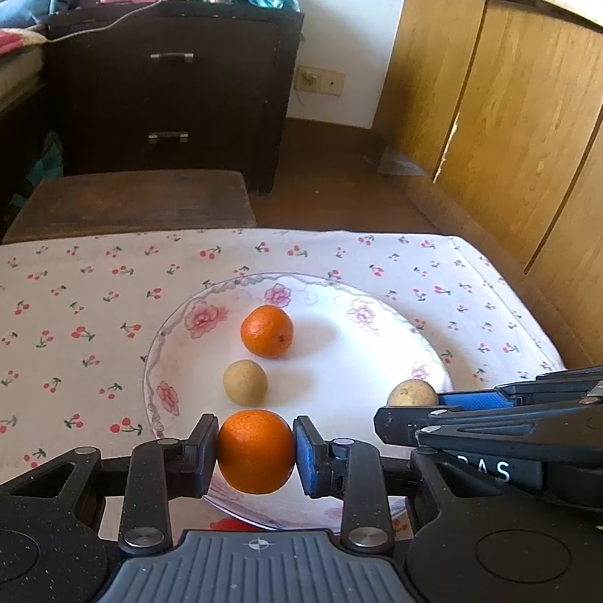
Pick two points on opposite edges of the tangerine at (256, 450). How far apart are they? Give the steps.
True size ≈ 3.2 cm
Edges: (256, 409), (256, 493)
Size in the image = 493 − 409 = 84 px
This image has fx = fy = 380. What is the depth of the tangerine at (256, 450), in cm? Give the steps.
Depth = focal length × true size ÷ size in the image = 380 × 3.2 ÷ 84 = 14.5 cm
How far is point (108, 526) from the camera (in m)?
0.163
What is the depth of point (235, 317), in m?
0.263
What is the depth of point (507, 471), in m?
0.079
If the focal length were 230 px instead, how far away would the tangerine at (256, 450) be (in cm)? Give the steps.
Depth = focal length × true size ÷ size in the image = 230 × 3.2 ÷ 84 = 8.8 cm
